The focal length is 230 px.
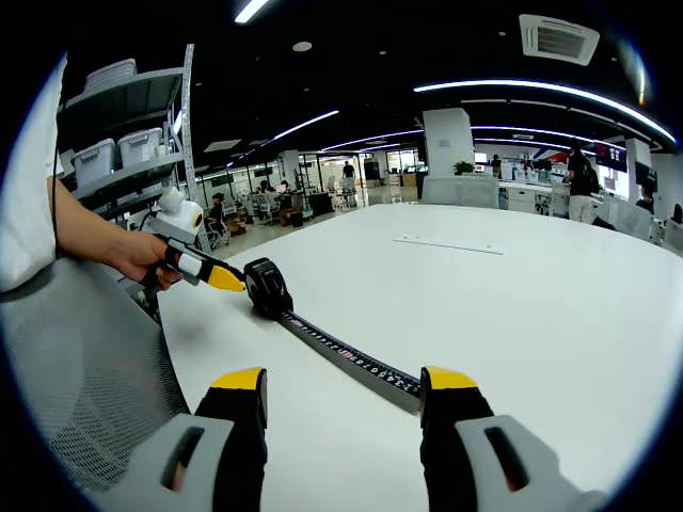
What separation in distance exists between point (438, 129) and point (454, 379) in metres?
5.724

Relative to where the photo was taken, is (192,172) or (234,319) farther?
(192,172)

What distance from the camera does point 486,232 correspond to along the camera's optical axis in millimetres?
575

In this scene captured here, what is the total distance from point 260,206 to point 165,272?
5045 millimetres

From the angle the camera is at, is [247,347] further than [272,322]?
No

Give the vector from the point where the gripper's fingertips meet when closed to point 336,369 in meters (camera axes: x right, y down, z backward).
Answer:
(-0.013, 0.052, -0.099)

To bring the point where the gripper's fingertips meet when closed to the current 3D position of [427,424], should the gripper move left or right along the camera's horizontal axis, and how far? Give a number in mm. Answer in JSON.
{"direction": "right", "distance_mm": 28}

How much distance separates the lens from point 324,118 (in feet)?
14.654

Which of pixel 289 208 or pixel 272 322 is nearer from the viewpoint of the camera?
pixel 272 322

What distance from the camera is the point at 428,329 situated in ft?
0.858

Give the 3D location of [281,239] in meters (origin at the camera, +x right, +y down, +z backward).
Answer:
(-0.234, -0.089, -0.801)

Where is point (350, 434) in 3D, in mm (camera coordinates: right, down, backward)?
(4, 142, -150)

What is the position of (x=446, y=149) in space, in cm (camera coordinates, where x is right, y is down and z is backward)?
(234.7, -264.7, -439.4)

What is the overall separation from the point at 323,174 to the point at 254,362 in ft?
18.120

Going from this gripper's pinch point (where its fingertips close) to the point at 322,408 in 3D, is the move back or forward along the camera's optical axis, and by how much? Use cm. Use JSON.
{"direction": "forward", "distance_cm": 5.4}

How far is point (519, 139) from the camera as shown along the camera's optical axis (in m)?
4.331

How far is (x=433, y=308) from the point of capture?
0.299m

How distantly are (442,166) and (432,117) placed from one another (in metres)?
1.261

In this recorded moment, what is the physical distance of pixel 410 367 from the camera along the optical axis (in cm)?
21.2

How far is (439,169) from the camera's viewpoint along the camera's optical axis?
4598 millimetres

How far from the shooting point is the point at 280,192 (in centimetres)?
509.2

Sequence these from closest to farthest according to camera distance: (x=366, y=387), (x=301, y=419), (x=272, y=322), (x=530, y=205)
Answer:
(x=301, y=419) < (x=366, y=387) < (x=272, y=322) < (x=530, y=205)

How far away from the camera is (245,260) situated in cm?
62.9

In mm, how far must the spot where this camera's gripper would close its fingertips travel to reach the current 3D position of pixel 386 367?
93

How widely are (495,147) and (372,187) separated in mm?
3935

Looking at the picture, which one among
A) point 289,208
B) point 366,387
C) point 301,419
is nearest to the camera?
point 301,419

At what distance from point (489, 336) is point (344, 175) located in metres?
5.177
